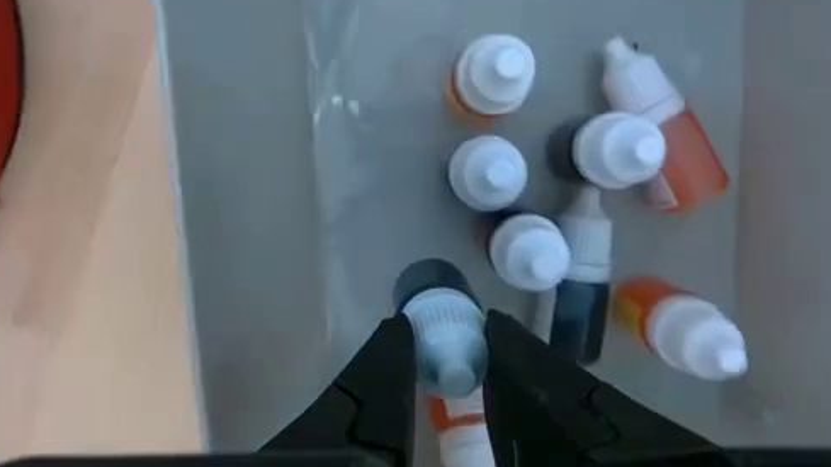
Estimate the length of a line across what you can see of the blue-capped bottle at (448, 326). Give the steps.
Physical size ≈ 1.3 cm
Endpoints: (415, 337), (482, 316)
Size in pixels = √((482 - 415)² + (337 - 316)²) = 70 px
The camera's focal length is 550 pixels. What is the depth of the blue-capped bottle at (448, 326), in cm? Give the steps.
Depth = focal length · physical size / size in pixels = 550 · 1.3 / 70 = 10.2 cm
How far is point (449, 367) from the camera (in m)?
0.09
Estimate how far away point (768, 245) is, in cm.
15.0
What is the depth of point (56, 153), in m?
0.17
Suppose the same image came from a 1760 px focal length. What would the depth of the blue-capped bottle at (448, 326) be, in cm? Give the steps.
Depth = focal length · physical size / size in pixels = 1760 · 1.3 / 70 = 32.7 cm
